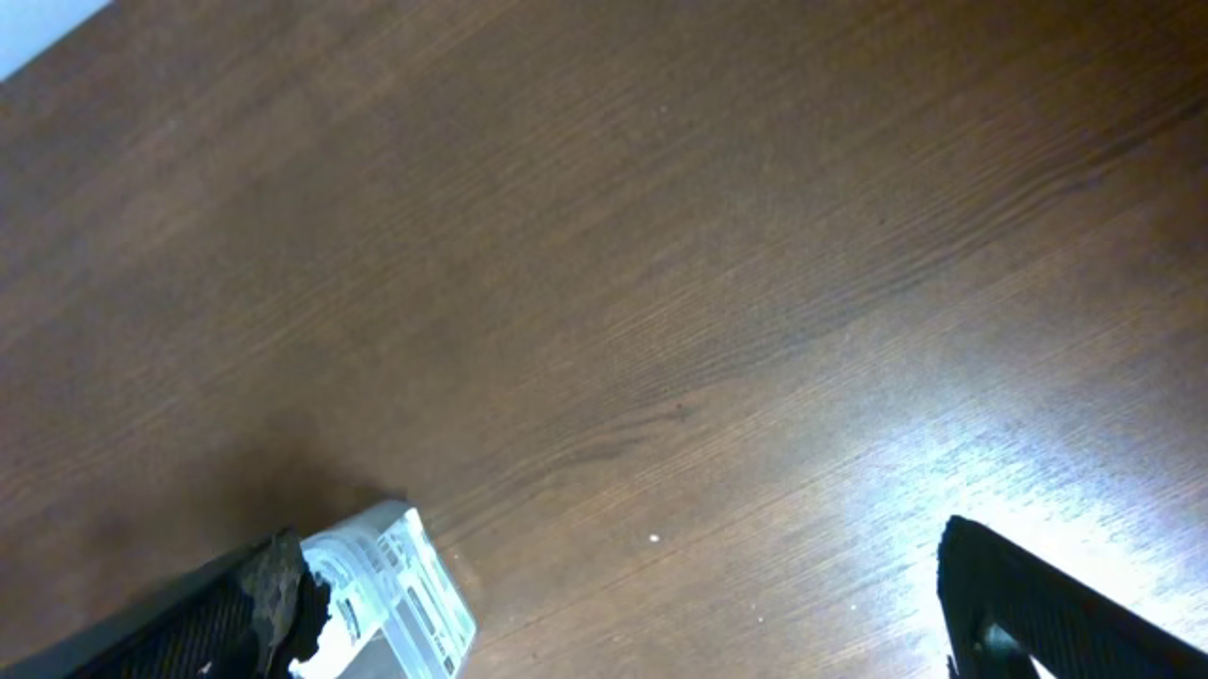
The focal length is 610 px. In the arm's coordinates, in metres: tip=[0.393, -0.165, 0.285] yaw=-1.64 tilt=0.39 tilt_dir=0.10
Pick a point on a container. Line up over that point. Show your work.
Container: at (401, 629)
Spot straight below the gripper: (632, 370)
Error right in the picture ≈ -0.118 m
Error up in the picture ≈ -0.129 m
Picture right, in the arm's axes = (cos(yaw), sin(yaw)) = (cos(-1.64), sin(-1.64)) = (-0.069, -0.998)
Picture up, in the arm's axes = (-sin(yaw), cos(yaw)) = (0.998, -0.069)
Move = error right × picture right + error up × picture up = -0.118 × (-0.069, -0.998) + (-0.129) × (0.998, -0.069) = (-0.121, 0.127) m
Target = tip + move = (0.393, -0.165) + (-0.121, 0.127) = (0.272, -0.038) m
Distance to move = √((-0.121)² + 0.127²) = 0.175 m
Already lined up (within 0.02 m)? 0.175 ≥ 0.02, so no
